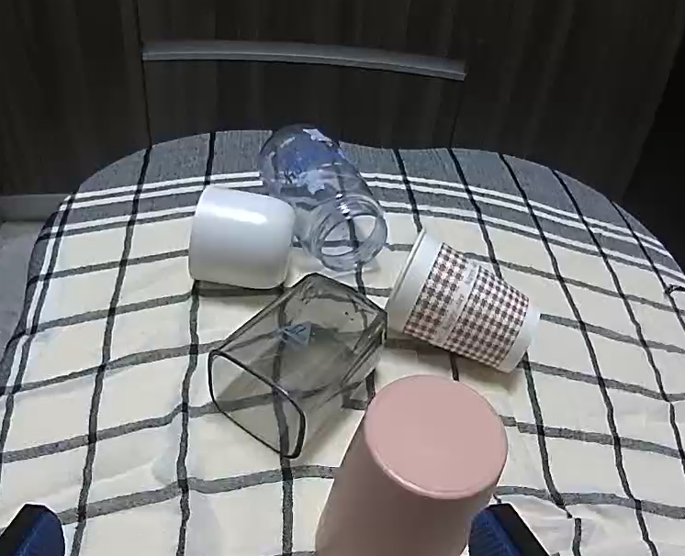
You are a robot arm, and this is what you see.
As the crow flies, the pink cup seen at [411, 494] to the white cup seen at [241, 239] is 226 millimeters.
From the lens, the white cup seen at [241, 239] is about 369 millimeters away.
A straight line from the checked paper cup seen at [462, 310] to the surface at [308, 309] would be 99 millimeters long.
